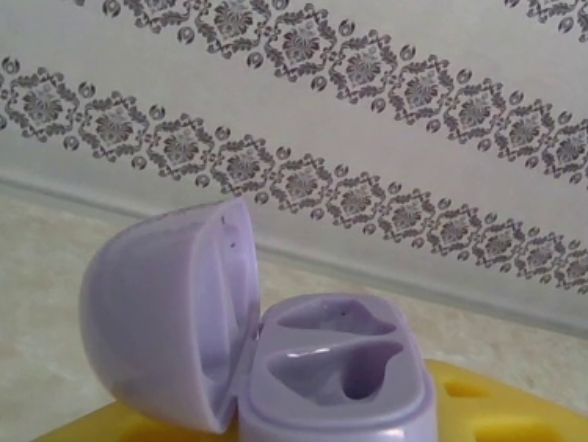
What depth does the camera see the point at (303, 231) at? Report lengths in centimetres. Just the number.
63.8
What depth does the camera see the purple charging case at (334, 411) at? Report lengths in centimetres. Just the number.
6.0
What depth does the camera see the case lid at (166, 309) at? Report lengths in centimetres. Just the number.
6.2
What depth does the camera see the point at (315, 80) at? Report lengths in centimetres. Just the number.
53.2
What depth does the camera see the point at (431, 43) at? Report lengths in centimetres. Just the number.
51.7
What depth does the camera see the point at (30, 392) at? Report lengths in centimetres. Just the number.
41.8
